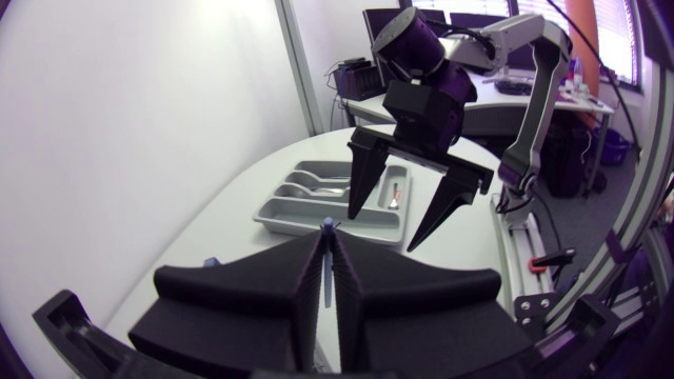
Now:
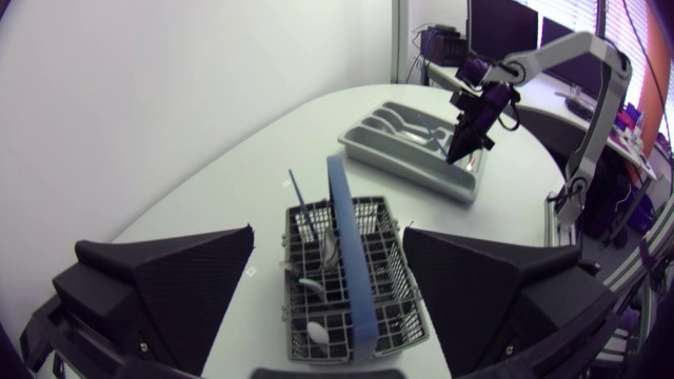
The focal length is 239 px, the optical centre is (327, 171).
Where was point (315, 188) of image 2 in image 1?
hidden
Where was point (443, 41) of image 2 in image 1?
[355, 75]
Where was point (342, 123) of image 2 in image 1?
[262, 196]
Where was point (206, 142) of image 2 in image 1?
[144, 245]
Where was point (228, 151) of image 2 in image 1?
[167, 248]
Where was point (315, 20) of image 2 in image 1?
[217, 98]
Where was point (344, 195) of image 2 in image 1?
hidden
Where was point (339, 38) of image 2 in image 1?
[247, 107]
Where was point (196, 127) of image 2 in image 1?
[131, 234]
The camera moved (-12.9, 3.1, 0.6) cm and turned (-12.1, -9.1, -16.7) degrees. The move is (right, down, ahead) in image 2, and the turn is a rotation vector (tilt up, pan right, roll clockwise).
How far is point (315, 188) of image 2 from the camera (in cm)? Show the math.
Match in image 1: hidden, so can't triangulate
Estimated depth ≈ 54.3 cm
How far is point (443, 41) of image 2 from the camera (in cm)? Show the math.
Match in image 1: (355, 75)
Lens distortion: too large to triangulate
Estimated depth ≈ 113.0 cm
